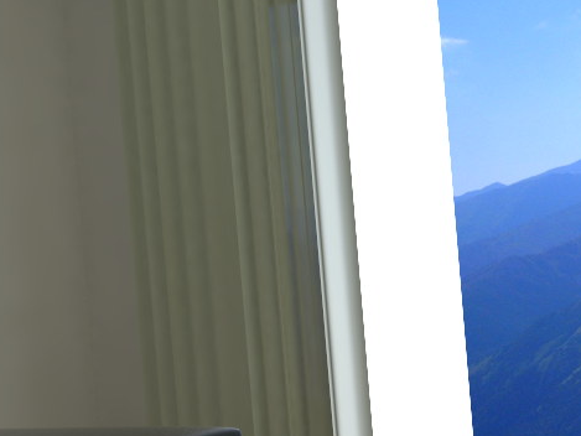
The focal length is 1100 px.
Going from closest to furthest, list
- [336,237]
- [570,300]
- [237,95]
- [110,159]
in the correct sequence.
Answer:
[336,237] → [237,95] → [110,159] → [570,300]

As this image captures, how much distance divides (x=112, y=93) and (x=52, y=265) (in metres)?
0.74

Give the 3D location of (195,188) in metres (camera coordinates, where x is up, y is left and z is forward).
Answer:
(0.11, 0.36, 4.24)

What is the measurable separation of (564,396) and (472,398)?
0.82 meters

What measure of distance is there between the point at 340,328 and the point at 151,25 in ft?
4.59

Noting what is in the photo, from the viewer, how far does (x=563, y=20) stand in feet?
31.5

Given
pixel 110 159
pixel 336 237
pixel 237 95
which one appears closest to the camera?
pixel 336 237

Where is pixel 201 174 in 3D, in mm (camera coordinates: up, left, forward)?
(162, 328, 4183)

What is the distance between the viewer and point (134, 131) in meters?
4.42

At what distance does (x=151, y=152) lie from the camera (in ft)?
14.3

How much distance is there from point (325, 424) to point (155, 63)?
1521 millimetres

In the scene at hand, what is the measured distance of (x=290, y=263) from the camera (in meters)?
4.01

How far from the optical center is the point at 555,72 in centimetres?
958

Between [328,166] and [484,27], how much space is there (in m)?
6.17

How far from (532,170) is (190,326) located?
19.4 feet

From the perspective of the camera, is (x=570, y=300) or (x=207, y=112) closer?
(x=207, y=112)

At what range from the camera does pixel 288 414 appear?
3.96 m

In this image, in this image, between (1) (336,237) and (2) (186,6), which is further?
(2) (186,6)

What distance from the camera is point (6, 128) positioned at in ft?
14.5

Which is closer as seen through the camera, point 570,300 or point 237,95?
point 237,95

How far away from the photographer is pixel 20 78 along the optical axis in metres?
4.52

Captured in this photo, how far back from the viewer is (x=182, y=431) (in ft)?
5.40

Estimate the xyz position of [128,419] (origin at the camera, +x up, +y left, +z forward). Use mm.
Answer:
(-826, 660, 4563)
